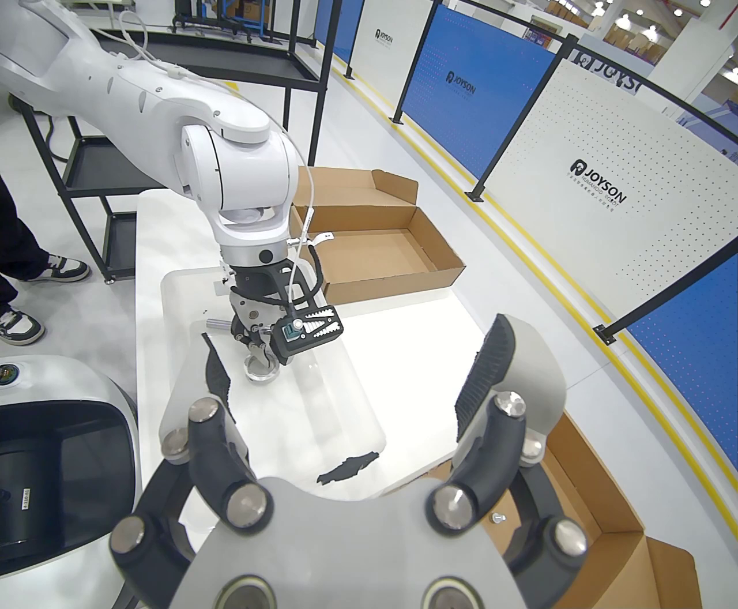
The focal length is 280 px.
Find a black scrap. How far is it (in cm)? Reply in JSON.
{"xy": [347, 464], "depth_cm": 28.9}
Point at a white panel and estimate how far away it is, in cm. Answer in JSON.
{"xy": [605, 173], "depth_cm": 169.0}
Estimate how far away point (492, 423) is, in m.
0.074
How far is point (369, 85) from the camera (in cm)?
337.9
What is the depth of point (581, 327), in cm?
175.4
